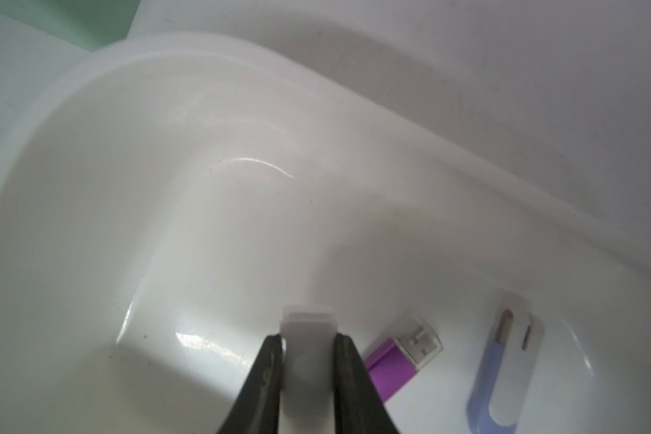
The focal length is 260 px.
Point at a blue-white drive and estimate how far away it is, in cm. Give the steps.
Position in the image: (505, 373)
Edge pixels: (480, 360), (532, 377)
Size in the image = sqrt((532 - 480)**2 + (377 - 360)**2) = 55 px
Physical size ~ 2.8 cm
Distance from the camera = focal length * physical size / size in the image = 260 * 2.8 / 55 = 13.2 cm
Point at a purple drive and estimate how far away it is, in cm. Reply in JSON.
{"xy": [389, 364], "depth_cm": 11.8}
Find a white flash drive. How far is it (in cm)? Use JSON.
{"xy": [306, 320], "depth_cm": 8.8}
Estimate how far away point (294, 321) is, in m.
0.087
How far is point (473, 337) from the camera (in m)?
0.125
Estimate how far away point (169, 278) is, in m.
0.120
